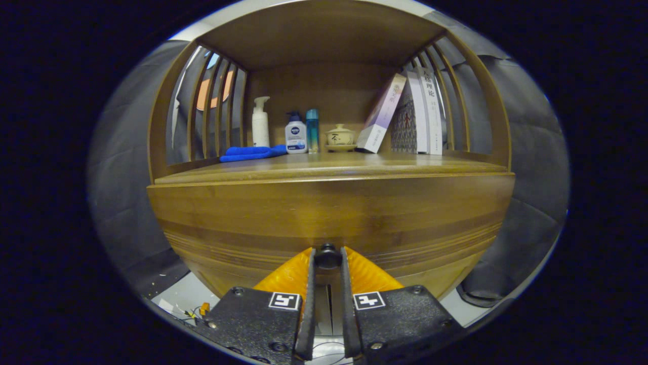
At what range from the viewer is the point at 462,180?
140mm

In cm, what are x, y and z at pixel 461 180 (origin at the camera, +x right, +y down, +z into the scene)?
(14.6, -1.1, 14.0)

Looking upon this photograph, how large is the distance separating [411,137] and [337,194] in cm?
29.8

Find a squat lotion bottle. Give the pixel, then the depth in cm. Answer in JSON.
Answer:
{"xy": [295, 134], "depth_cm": 42.6}

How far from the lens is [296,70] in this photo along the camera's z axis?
1.305 ft

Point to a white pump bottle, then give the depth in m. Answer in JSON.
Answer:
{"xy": [260, 123], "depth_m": 0.381}

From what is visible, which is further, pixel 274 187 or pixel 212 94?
pixel 212 94

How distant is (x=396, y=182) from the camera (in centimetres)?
14.3

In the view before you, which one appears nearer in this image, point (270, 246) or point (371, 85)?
point (270, 246)

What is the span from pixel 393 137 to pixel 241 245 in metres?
0.480

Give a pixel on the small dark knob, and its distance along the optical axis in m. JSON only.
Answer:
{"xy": [328, 256], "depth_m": 0.138}

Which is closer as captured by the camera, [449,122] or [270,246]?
[270,246]

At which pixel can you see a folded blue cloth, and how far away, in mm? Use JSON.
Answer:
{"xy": [250, 152], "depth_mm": 338}

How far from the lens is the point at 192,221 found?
6.21 inches

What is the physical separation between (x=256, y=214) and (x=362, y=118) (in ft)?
1.448

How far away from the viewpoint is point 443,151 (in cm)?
30.6

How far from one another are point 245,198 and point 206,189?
0.175 feet

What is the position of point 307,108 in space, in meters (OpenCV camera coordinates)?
(-0.065, -0.278, 0.443)

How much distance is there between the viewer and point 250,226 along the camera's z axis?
156 millimetres

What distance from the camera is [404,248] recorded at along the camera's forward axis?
16.3 cm

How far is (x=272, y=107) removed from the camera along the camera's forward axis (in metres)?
0.437

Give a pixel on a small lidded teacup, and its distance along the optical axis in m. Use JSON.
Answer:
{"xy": [340, 137], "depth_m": 0.396}
